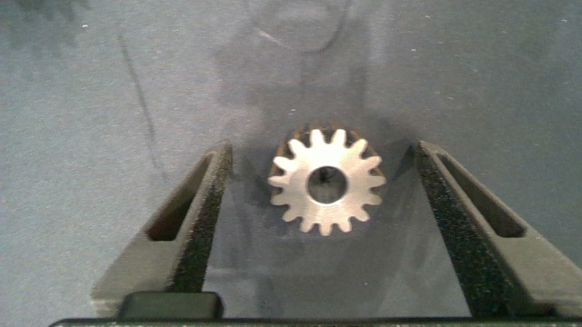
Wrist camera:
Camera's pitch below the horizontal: 72°
